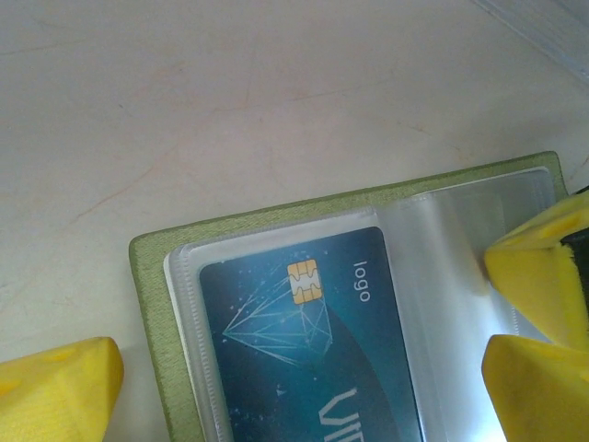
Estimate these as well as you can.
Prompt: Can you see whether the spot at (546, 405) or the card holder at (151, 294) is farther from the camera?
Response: The card holder at (151, 294).

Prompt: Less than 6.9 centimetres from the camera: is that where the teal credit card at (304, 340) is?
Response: Nope.

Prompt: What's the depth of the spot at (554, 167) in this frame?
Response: 14.1 centimetres.

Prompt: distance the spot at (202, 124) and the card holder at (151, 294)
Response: 5.1 centimetres.

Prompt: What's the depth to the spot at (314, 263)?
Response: 10.1 centimetres.

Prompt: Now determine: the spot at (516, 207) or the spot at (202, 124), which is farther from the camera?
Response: The spot at (516, 207).

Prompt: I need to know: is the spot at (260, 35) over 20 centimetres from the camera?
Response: Nope.

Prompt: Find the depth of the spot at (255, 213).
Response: 10.7 centimetres.

